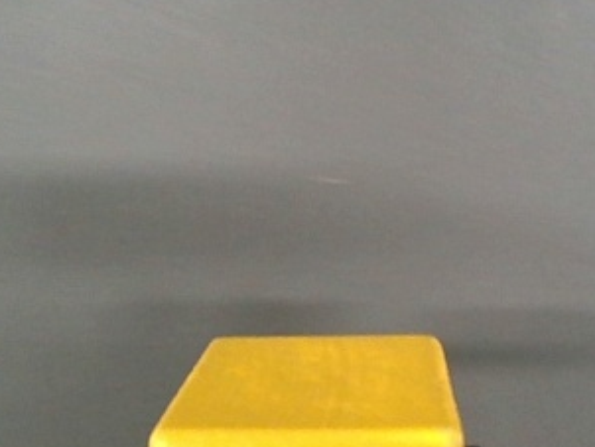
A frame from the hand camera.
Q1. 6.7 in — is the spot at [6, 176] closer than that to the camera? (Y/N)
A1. N

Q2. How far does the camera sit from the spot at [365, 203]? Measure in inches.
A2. 9.1 in, roughly.

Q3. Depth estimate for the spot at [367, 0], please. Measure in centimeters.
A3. That's 21.8 cm.

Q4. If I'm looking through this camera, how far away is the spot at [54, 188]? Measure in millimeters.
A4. Its depth is about 242 mm.

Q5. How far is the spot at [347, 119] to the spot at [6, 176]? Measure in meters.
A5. That's roughly 0.107 m.

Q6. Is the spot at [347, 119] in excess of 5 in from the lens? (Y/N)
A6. Y

